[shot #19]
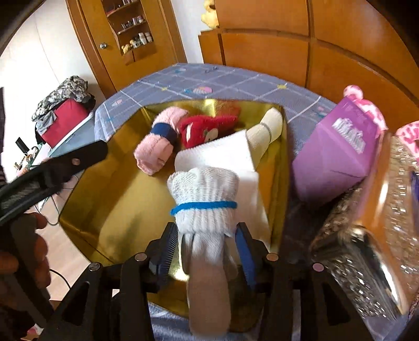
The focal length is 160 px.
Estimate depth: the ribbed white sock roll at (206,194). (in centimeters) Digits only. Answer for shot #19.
10.2

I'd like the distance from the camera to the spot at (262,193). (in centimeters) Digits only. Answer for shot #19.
18.4

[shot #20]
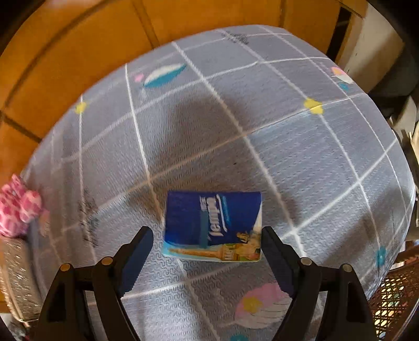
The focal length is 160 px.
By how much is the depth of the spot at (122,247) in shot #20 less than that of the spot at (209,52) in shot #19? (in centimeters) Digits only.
50.9

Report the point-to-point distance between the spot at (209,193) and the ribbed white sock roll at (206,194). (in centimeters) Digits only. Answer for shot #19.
0.2

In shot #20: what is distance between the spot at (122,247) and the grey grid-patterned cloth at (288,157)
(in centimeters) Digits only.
16.3

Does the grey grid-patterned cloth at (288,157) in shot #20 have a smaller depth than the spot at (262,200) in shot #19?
yes

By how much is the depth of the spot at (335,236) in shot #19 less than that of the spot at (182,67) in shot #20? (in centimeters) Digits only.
12.5

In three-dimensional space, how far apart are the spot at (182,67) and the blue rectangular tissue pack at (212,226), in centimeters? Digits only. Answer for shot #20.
23.6

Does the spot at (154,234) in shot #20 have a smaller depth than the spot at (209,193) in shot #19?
no

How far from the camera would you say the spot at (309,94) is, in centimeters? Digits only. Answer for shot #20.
16.8

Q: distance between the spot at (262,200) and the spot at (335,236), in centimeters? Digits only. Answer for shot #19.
10.2

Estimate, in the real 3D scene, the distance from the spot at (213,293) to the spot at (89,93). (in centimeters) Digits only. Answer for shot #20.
38.3

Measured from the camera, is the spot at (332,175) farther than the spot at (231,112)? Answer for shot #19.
no

